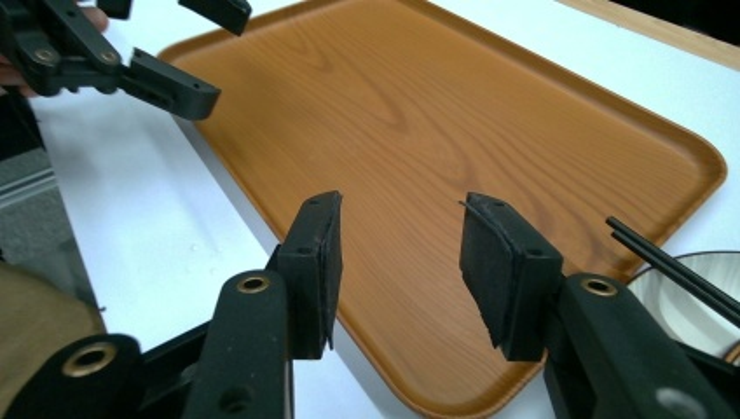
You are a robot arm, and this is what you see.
- camera-to-spot at pixel <130, 344> distance: 5.9 cm
- depth order the spot at pixel <65, 198> vs the spot at pixel <501, 334> - farther: The spot at pixel <65, 198>
- less depth (the spot at pixel <486, 189> vs the spot at pixel <655, 110>): The spot at pixel <486, 189>
